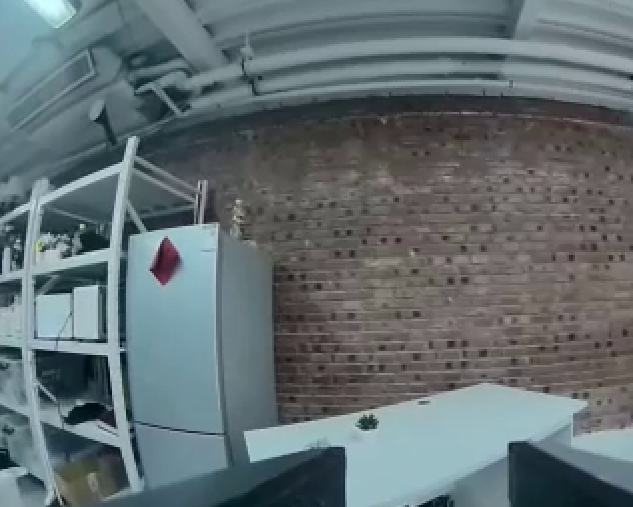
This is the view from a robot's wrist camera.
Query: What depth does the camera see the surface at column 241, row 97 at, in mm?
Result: 1882 millimeters
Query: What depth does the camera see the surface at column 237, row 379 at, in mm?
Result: 1291 millimeters
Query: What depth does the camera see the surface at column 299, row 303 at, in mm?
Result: 1734 millimeters
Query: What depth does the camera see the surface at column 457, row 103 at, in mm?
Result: 1663 millimeters
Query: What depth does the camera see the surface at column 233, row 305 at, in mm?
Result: 1345 millimeters
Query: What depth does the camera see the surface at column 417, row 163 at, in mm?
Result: 1662 millimeters
